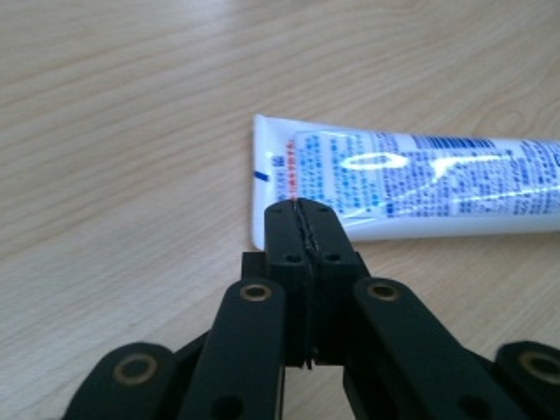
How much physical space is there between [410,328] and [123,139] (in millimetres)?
137

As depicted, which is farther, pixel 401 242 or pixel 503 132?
pixel 503 132

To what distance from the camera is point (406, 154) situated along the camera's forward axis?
156mm

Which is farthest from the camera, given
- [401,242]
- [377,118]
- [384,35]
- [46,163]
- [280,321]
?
[384,35]

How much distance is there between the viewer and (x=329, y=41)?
21.3 cm

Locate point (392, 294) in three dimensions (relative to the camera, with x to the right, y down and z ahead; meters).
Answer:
(0.021, 0.016, 0.074)

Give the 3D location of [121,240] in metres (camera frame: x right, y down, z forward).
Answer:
(-0.059, 0.011, 0.138)

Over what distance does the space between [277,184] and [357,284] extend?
0.277ft

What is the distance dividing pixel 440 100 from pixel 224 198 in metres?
0.135

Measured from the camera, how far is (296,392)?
13.0 centimetres

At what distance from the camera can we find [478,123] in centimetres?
21.1

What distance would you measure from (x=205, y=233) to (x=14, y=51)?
0.401 feet

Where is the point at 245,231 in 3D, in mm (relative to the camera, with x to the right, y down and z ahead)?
(-14, 9, 152)

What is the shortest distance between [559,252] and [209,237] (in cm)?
16.2

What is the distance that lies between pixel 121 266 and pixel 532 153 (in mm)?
166

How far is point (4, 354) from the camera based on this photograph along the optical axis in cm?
11.4

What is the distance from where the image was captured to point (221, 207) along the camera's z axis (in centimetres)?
15.4

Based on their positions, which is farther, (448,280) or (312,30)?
(312,30)

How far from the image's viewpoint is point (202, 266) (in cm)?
14.1

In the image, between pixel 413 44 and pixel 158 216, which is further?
pixel 413 44

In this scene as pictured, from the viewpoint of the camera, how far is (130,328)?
0.415ft

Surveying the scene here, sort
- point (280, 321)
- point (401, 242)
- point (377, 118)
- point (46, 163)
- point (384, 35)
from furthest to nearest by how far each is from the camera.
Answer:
1. point (384, 35)
2. point (377, 118)
3. point (401, 242)
4. point (46, 163)
5. point (280, 321)

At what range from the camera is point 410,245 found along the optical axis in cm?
16.7
